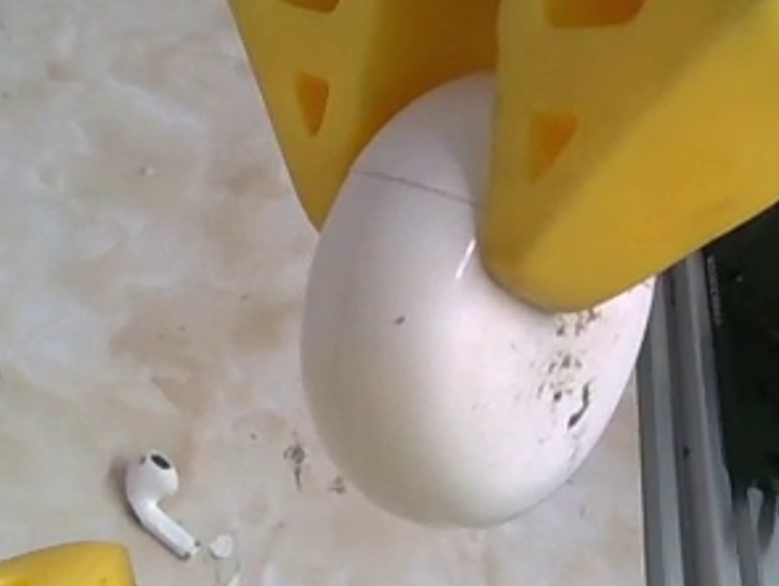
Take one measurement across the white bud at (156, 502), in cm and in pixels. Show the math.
Physical size ~ 2.8 cm
Opposite edges: (143, 456), (170, 550)
Size in the image = sqrt((170 - 143)**2 + (550 - 456)**2) = 98 px
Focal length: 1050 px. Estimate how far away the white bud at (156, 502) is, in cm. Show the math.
Depth = focal length * physical size / size in the image = 1050 * 2.8 / 98 = 30.0 cm
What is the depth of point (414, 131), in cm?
9.9
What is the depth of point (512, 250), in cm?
9.3
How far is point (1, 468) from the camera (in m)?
0.30
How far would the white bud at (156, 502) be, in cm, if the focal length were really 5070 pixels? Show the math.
Depth = focal length * physical size / size in the image = 5070 * 2.8 / 98 = 144.9 cm
